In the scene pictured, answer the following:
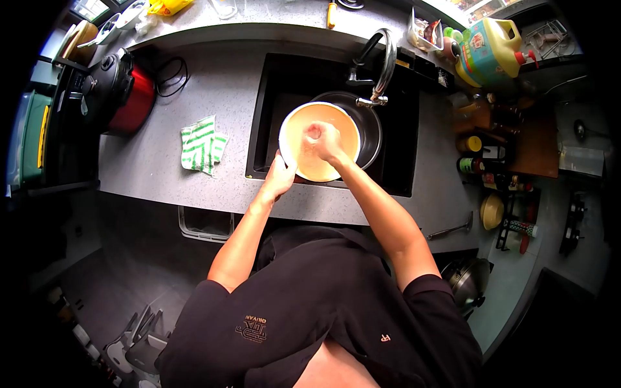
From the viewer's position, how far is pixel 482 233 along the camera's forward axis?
798mm

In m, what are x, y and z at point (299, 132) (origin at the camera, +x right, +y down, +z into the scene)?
(-0.036, -0.172, 0.516)

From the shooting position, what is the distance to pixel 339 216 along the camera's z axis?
2.210 ft

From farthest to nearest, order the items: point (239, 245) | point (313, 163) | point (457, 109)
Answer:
point (457, 109), point (313, 163), point (239, 245)

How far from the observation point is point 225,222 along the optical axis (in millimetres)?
848

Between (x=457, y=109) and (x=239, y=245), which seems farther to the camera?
(x=457, y=109)

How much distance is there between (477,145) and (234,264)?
3.084 ft

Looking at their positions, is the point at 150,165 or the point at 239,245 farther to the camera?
the point at 150,165

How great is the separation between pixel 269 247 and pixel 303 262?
0.579 ft

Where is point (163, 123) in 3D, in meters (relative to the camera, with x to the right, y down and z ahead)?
(-0.544, -0.266, 0.542)

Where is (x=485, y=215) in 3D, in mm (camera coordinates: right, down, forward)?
(862, 93, 710)

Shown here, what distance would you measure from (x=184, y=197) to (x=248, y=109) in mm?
378

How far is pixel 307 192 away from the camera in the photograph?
0.65m

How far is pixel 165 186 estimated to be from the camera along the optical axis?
1.891ft

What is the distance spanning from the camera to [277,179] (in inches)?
18.07

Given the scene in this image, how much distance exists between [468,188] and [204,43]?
4.191 ft

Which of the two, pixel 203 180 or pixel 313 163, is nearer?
pixel 313 163

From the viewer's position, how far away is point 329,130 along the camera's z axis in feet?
1.50

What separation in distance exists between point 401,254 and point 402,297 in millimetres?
119

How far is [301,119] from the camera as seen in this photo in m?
0.53

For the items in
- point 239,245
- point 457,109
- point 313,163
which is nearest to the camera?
point 239,245

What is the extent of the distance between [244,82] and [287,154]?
33.6 cm

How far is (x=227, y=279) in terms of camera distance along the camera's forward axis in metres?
0.37
